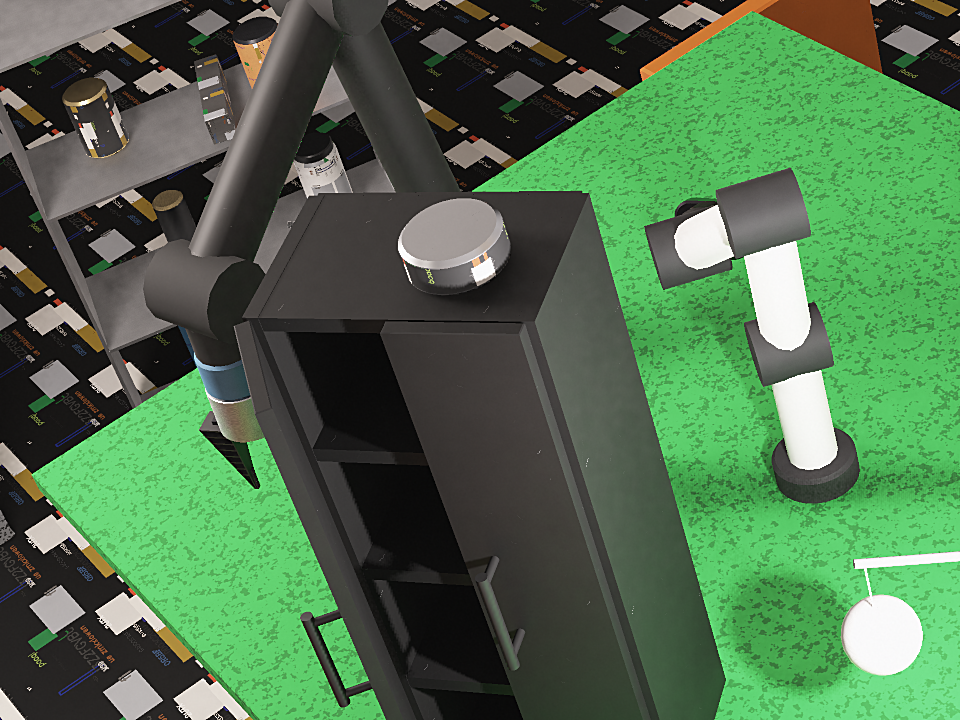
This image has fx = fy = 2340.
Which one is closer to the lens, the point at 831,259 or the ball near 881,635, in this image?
ball near 881,635
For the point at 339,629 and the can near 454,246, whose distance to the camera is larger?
point at 339,629
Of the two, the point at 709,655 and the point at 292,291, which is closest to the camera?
point at 292,291
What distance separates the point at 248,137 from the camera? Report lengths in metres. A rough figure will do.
2.3
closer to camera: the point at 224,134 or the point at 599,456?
point at 599,456
